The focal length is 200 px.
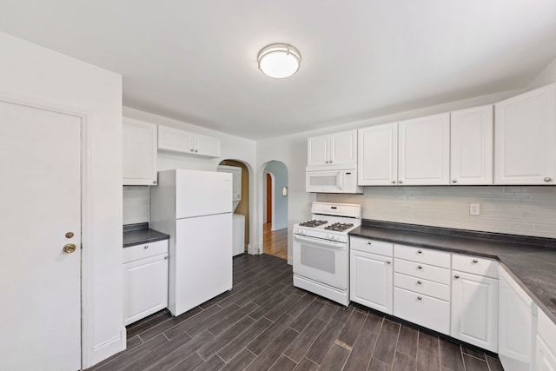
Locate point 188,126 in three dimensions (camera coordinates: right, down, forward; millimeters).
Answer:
(-1398, -928, 3184)

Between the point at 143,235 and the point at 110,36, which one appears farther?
the point at 143,235

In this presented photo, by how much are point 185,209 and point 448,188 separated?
121 inches

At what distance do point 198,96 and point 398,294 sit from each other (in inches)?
119

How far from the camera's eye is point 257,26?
49.0 inches

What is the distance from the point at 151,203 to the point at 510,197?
4109mm

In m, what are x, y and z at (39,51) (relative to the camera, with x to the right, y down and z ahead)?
(-1.68, -0.94, 1.43)

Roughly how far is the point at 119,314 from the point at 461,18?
3.30 meters

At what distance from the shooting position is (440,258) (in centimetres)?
191

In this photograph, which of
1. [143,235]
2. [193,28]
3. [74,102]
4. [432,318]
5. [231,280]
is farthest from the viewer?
[231,280]

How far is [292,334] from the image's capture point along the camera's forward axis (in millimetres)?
2010

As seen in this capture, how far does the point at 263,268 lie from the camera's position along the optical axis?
3.59m

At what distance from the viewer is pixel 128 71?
5.73 feet

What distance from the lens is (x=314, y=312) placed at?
2.36m

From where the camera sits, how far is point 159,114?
110 inches

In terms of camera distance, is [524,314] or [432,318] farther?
[432,318]

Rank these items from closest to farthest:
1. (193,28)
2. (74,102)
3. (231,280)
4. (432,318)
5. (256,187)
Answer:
1. (193,28)
2. (74,102)
3. (432,318)
4. (231,280)
5. (256,187)

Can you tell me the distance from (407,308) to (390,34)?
2.45 m

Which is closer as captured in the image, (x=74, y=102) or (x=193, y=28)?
(x=193, y=28)

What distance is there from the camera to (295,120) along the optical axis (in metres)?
3.01

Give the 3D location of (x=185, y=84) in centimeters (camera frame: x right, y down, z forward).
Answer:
(-90, -98, 197)

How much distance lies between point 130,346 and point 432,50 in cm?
346

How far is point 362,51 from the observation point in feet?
4.83
